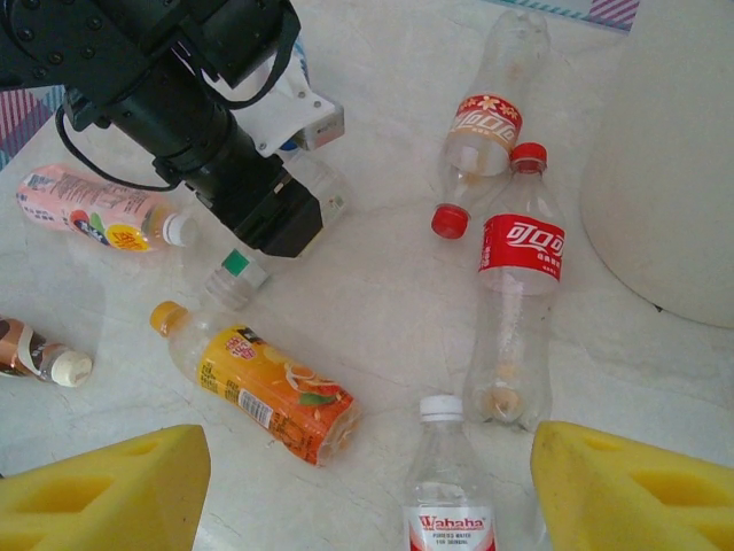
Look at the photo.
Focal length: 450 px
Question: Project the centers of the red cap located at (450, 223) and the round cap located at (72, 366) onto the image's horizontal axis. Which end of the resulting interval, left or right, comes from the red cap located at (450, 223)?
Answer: Right

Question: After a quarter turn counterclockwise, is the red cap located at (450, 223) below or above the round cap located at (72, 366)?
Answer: Above

